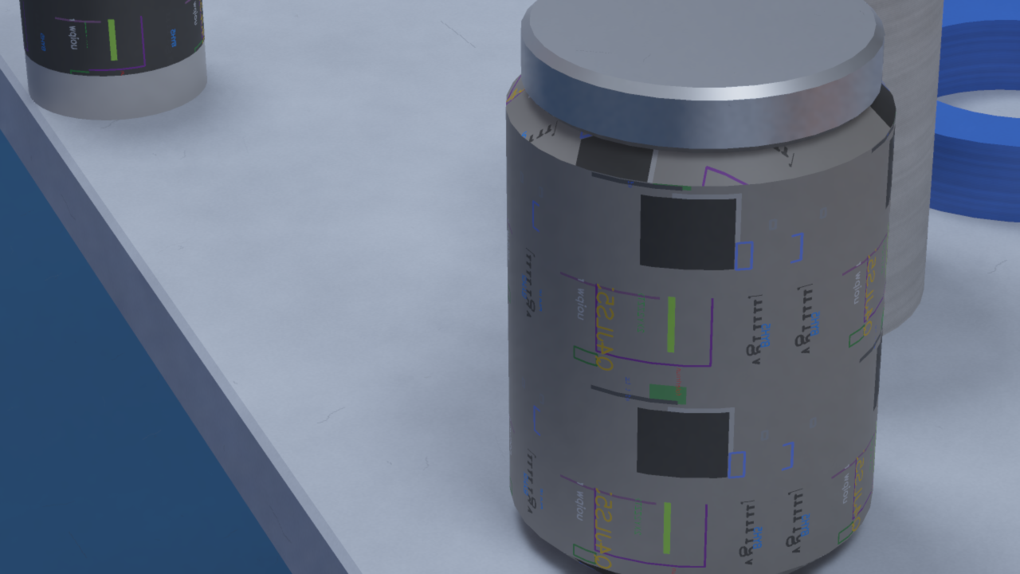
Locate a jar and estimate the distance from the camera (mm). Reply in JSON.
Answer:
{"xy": [696, 279], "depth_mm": 583}

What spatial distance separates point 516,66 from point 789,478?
31.3 cm

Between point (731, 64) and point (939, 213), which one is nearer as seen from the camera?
point (731, 64)

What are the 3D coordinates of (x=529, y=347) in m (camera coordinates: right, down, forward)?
(0.004, 0.014, 0.617)

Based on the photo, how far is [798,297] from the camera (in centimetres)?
59.0

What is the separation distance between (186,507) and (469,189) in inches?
63.17

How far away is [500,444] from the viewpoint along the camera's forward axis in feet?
2.247

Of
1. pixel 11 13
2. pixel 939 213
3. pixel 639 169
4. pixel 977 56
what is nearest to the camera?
pixel 639 169

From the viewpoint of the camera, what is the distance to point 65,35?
85.0 cm

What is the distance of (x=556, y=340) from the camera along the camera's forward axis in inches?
23.88

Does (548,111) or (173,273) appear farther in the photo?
(173,273)

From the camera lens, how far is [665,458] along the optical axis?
0.605 metres

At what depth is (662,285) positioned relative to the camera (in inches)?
23.03

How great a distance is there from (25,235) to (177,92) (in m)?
2.023

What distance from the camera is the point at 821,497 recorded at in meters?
0.620

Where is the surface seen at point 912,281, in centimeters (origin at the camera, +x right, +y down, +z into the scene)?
(10.8, -0.2, 73.7)

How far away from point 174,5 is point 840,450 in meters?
0.322

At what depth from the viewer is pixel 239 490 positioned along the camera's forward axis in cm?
71.8
